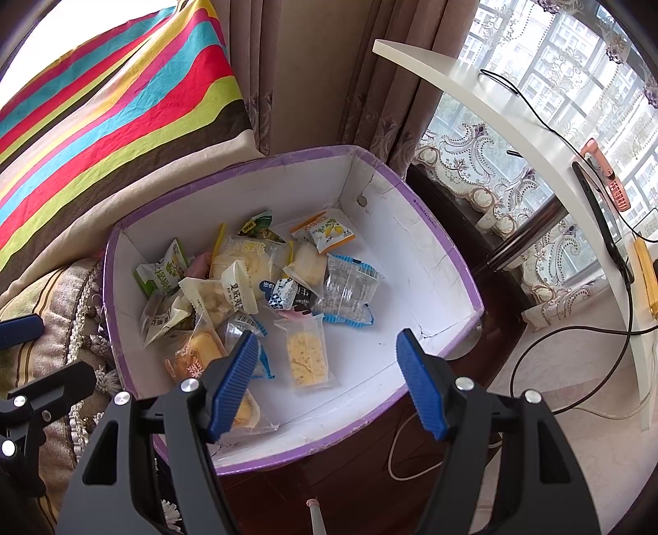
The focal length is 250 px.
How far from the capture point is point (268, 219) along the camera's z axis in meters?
0.31

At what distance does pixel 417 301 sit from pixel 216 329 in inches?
9.16

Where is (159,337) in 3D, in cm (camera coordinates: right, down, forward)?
(-17.1, 6.8, 20.9)

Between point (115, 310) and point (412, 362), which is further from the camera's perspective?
point (115, 310)

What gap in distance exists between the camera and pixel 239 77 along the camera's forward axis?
44.3 centimetres

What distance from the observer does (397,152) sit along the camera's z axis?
70.4 centimetres

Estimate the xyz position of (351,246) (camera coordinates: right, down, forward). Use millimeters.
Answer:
(32, -33, 343)

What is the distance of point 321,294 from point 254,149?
0.17 m

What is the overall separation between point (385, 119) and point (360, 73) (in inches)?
8.81

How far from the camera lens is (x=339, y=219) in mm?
360

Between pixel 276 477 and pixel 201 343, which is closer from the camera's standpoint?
pixel 201 343

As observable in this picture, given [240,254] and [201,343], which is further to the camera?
[240,254]

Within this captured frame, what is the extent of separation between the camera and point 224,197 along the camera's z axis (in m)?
0.26

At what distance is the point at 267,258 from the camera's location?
27.3 centimetres

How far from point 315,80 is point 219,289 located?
2.374ft

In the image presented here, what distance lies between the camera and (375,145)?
2.284ft

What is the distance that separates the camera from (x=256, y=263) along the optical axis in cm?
26.5

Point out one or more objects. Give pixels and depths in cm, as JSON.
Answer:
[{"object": "white curved shelf", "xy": [514, 119], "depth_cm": 19.2}, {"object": "wooden floor", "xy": [362, 486], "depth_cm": 55.2}, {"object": "orange-edged lemon packet", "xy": [325, 231], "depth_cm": 31.3}, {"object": "green-and-white packet", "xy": [163, 274], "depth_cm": 23.5}]
